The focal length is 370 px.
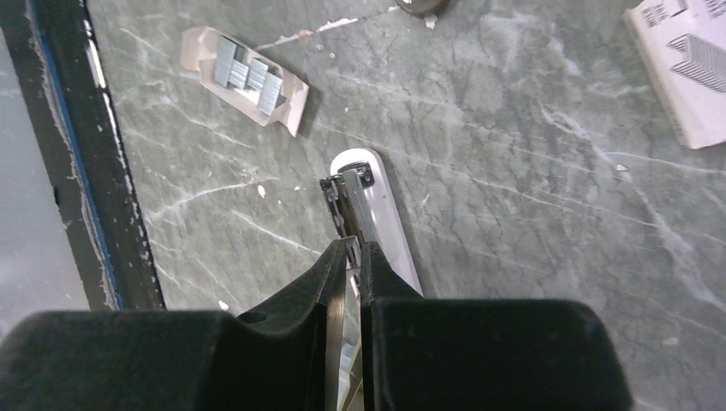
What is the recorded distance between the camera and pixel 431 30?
0.564ft

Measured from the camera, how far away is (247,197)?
247mm

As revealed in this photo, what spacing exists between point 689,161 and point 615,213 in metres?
0.032

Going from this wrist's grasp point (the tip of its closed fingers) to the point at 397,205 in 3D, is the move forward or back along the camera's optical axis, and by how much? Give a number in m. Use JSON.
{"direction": "forward", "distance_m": 0.052}

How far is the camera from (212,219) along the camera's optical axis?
268mm

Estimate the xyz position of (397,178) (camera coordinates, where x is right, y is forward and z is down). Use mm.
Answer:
(15, 197, -13)

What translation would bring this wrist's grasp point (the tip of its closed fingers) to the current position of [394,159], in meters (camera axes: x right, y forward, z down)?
(0.019, 0.046, -0.042)

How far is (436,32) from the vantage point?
0.171 meters

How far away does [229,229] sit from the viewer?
26.3 cm

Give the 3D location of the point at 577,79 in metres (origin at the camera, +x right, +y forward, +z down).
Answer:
(0.085, 0.151, -0.051)

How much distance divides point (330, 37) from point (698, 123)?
16.1 centimetres

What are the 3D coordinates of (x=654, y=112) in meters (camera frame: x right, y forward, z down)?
(0.111, 0.143, -0.035)

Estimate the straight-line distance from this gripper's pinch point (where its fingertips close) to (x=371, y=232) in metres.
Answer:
0.043

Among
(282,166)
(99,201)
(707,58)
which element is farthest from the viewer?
(99,201)

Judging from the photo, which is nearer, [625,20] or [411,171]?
[625,20]

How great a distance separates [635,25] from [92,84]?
35.3 centimetres

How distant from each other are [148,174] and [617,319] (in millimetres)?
319

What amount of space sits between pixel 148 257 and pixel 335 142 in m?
0.214

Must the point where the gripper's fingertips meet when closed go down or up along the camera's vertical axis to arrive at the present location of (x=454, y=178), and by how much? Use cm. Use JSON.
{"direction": "up", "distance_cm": 3.1}

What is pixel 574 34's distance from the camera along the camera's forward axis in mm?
149

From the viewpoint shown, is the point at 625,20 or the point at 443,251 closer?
the point at 625,20

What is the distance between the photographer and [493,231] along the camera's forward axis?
18.1 cm

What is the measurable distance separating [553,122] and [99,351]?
0.170 metres

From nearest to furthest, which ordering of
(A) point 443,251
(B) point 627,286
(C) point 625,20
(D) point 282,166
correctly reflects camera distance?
(C) point 625,20 → (B) point 627,286 → (A) point 443,251 → (D) point 282,166

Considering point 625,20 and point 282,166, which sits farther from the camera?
point 282,166

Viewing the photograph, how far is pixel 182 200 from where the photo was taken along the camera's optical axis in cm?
27.7

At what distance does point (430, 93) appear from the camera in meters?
0.179
